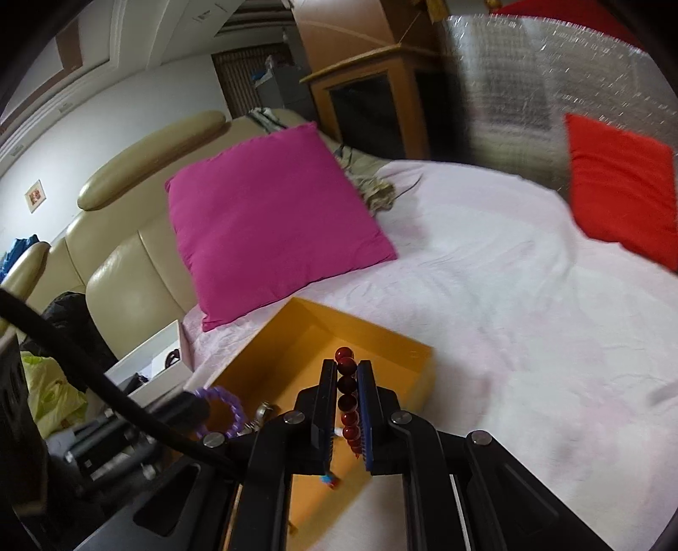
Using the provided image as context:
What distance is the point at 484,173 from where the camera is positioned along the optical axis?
1.631ft

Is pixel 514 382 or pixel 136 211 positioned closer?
pixel 514 382

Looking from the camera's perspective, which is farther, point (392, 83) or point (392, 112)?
point (392, 112)

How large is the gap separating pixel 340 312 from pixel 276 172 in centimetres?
30.6

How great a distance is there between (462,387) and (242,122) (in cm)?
92.6

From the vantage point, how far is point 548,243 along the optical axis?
1.125 feet

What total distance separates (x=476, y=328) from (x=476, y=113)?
0.798 meters

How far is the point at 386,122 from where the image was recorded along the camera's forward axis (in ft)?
2.323

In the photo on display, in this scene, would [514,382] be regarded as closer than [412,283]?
Yes

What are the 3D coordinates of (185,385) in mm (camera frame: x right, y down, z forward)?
(-252, 139, 346)

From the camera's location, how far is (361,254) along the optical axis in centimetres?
45.6

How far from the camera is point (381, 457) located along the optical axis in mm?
65

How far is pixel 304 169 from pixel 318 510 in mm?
516

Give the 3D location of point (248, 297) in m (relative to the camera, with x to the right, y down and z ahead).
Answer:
(-0.163, -0.002, 0.429)

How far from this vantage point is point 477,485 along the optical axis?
0.155 ft

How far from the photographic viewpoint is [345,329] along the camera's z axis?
0.308 meters

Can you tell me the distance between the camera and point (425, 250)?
488 millimetres

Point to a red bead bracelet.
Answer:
(348, 397)
